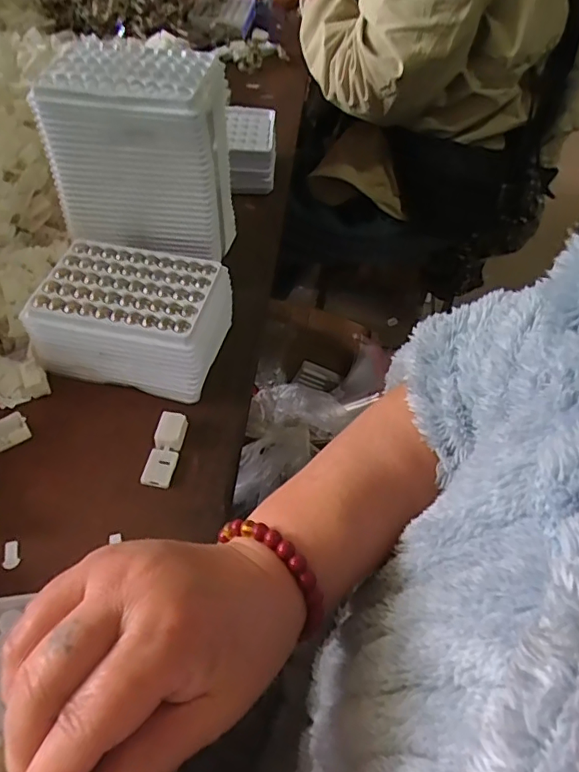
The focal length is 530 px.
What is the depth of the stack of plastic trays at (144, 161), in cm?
44.9
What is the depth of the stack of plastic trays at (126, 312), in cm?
41.6
